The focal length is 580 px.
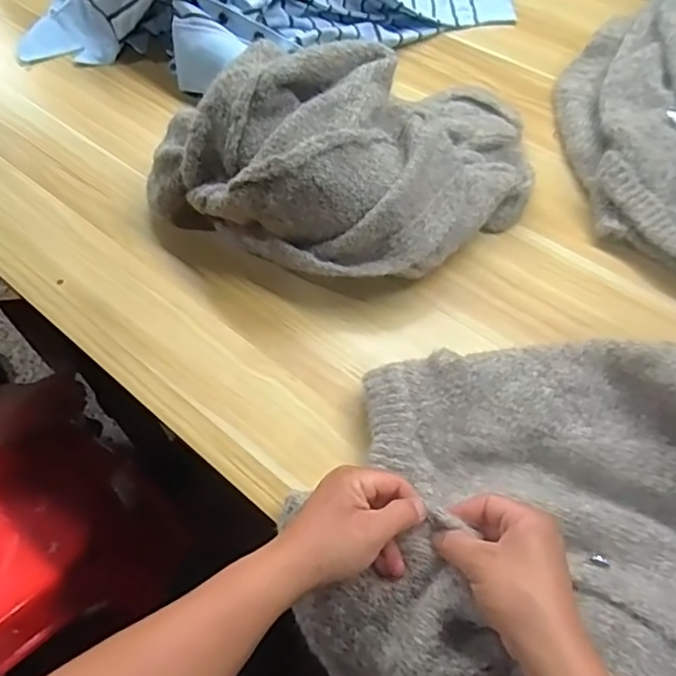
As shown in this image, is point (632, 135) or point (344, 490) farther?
point (632, 135)

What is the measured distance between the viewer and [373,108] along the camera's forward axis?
56.0cm

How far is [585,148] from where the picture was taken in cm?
67.8

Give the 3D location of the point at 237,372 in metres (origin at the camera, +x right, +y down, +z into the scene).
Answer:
(-0.094, 0.032, 0.541)

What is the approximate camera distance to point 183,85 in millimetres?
781

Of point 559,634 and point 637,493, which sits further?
point 637,493

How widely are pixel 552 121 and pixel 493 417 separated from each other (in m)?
0.462

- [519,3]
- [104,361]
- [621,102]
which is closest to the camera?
[104,361]

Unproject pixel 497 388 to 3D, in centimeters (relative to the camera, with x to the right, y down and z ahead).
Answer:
(13.4, 4.2, 49.0)

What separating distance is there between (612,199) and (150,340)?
497mm

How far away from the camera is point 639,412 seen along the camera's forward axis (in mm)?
482

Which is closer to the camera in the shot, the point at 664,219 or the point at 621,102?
the point at 664,219

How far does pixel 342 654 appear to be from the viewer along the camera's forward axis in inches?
16.51

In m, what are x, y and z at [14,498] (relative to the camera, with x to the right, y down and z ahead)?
(-0.391, 0.194, 0.703)

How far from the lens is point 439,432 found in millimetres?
478

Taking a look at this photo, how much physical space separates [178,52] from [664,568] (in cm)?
77.8

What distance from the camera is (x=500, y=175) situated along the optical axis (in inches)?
24.76

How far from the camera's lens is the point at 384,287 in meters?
0.604

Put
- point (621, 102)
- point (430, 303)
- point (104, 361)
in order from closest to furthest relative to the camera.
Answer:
point (104, 361) → point (430, 303) → point (621, 102)

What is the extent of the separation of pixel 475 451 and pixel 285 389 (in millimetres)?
178

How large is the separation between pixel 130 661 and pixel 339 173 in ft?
1.334

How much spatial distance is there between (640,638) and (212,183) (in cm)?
50.7

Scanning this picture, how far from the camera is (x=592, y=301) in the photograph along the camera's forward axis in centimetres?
59.0
